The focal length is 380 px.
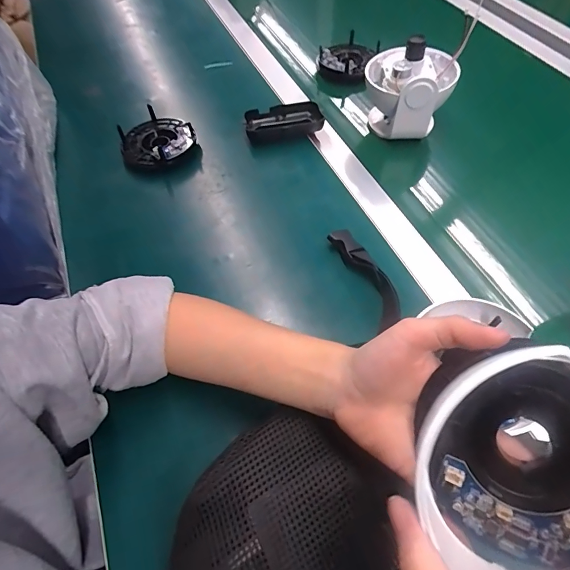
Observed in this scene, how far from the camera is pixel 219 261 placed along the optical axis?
0.43 metres

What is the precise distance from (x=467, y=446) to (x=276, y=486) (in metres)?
0.13

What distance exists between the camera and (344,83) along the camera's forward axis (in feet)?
2.06

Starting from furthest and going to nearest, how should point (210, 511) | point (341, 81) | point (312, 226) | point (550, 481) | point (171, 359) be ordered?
point (341, 81) → point (312, 226) → point (171, 359) → point (210, 511) → point (550, 481)

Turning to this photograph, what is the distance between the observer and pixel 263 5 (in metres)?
0.95

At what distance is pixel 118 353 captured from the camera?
289 mm

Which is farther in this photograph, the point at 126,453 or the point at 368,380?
the point at 126,453

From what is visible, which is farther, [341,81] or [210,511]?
[341,81]

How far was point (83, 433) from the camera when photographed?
29.9 centimetres

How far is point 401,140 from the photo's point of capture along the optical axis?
1.734 feet

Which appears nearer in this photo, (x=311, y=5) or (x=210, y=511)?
(x=210, y=511)

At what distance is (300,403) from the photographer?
26.3cm

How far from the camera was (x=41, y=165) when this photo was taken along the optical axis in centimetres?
46.1

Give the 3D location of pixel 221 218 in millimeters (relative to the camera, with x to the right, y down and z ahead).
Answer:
(-78, -81, 466)

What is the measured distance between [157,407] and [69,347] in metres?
0.11

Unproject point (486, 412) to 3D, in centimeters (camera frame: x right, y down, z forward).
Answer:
(10.7, 6.8, 20.2)

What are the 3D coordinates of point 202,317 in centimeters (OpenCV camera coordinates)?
(-6.5, 2.6, 30.2)

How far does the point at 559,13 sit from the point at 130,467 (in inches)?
71.45

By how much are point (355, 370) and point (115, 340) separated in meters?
0.18

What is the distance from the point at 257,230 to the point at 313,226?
0.07 m

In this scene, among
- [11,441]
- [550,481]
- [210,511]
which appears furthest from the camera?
[210,511]

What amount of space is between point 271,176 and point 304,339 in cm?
29.2

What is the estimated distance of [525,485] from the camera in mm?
193
